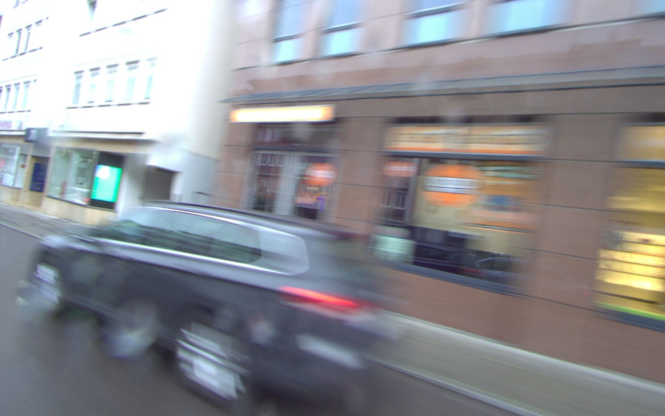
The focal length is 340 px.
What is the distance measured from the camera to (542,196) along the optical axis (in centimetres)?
507

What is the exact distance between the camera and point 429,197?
7.37 m

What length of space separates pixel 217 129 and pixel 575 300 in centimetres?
1140

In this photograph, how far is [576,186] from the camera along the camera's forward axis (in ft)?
16.0

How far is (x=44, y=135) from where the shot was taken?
13866 mm

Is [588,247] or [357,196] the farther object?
[357,196]

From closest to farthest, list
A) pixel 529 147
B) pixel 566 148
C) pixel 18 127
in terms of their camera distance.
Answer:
pixel 566 148
pixel 529 147
pixel 18 127

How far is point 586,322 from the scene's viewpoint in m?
4.65

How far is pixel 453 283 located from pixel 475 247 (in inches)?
27.7

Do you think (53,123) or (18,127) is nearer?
(53,123)

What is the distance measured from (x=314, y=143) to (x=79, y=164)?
9.98 metres

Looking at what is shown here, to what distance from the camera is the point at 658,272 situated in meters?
11.6

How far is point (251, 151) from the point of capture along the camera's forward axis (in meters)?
8.48

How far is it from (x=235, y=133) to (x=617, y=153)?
7648 millimetres

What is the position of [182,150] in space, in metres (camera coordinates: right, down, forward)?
(-4.97, -2.10, 11.18)

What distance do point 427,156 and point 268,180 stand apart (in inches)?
204

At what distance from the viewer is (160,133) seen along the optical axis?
10.5 metres

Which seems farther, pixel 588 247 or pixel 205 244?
pixel 588 247

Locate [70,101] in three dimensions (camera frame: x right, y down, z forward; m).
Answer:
(-11.00, -4.64, 14.25)

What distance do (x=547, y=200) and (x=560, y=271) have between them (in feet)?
3.26

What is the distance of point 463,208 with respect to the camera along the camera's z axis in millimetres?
6985

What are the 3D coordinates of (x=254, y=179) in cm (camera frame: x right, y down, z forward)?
(-202, -91, 866)

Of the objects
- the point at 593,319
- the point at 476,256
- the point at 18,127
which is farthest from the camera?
the point at 18,127
